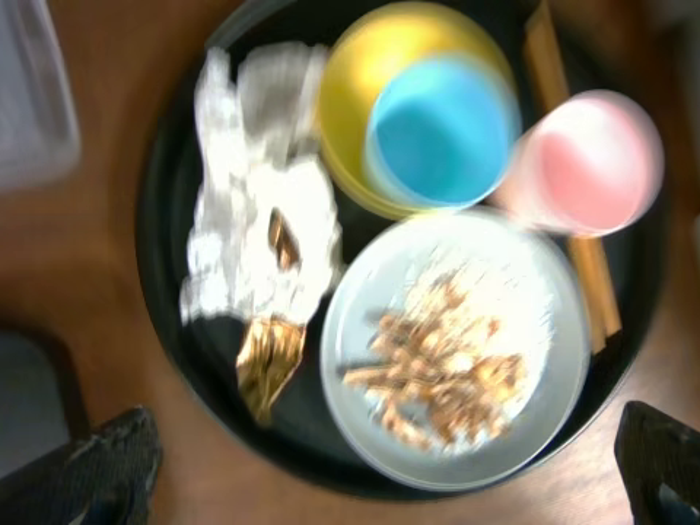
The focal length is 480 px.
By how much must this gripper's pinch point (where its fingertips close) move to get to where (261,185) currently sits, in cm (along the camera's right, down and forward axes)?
(-5.5, -7.6, 16.8)

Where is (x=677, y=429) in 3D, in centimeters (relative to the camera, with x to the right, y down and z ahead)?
(5.4, 2.8, 7.3)

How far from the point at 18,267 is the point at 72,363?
65mm

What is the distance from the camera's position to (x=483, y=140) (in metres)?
0.27

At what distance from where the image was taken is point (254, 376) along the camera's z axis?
0.964 feet

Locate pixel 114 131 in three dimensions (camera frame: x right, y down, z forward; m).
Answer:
(-0.143, -0.080, 0.303)

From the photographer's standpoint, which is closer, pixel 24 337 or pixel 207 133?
pixel 207 133

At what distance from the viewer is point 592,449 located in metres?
0.35

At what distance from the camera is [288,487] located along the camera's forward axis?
319 millimetres

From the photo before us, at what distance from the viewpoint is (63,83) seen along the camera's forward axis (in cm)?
29.7

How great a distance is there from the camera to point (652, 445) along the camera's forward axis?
0.257 ft

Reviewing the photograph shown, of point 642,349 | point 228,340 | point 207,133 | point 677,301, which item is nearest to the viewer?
point 207,133

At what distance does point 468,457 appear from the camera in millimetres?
319

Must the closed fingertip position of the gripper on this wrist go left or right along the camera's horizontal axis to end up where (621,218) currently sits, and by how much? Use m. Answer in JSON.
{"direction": "right", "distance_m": 0.144}

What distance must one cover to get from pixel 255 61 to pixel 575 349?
28.6 cm

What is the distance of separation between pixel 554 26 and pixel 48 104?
0.33 metres

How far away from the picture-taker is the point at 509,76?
12.99 inches

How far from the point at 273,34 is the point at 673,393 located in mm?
399

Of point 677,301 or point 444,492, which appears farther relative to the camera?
point 677,301

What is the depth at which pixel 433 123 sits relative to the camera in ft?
0.95

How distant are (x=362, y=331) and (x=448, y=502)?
14.3 cm

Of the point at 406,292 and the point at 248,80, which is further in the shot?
the point at 406,292

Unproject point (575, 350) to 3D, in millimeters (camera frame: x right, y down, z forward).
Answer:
(160, 63, 322)

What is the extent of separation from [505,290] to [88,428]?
282 mm

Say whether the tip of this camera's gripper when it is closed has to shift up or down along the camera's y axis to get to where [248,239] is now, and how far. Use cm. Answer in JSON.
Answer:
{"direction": "up", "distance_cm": 4.7}

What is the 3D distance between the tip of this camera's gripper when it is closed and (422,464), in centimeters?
24.0

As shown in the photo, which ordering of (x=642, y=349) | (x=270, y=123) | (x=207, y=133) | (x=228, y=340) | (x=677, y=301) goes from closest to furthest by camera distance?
1. (x=207, y=133)
2. (x=270, y=123)
3. (x=228, y=340)
4. (x=642, y=349)
5. (x=677, y=301)
